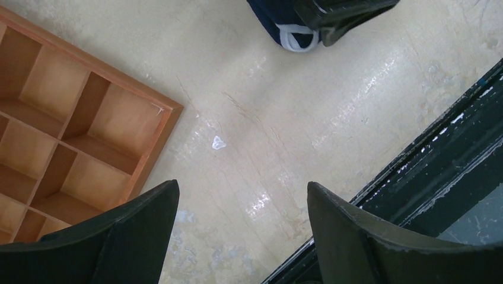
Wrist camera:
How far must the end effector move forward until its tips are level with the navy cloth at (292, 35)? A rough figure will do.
About 8 in.

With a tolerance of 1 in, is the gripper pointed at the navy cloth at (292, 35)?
No.

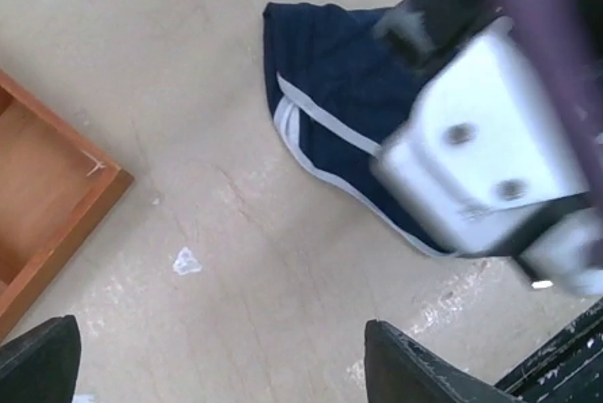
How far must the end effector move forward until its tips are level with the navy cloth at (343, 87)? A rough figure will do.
About 9 in.

